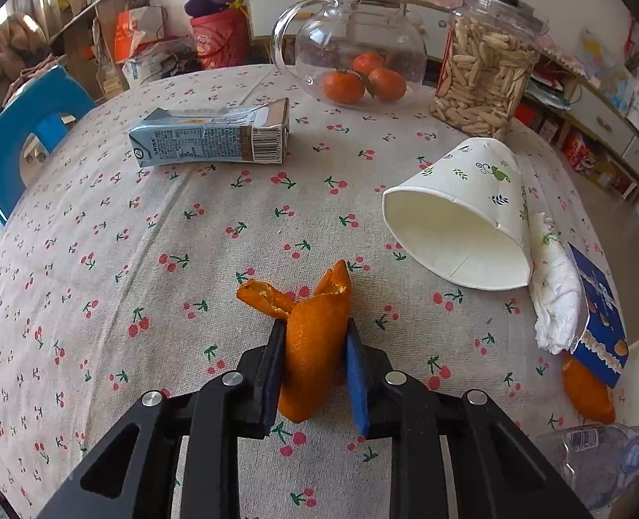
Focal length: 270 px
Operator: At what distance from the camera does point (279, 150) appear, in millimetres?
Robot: Approximately 170 millimetres.
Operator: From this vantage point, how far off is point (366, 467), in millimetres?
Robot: The depth is 93 millimetres.
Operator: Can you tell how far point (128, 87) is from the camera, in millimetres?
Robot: Estimated at 1024 millimetres.
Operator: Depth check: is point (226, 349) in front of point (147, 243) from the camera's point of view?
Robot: Yes
